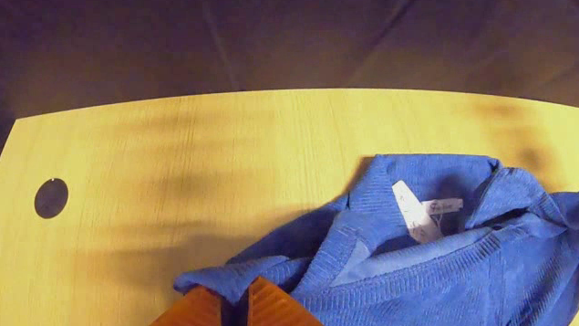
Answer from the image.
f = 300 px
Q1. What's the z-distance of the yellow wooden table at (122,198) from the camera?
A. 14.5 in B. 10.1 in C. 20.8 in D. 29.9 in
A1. B

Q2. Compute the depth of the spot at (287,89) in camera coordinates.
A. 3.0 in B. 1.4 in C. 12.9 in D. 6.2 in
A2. C

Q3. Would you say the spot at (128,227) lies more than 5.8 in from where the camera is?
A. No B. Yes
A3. B

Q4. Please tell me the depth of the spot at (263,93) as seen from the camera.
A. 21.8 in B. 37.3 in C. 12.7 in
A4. C

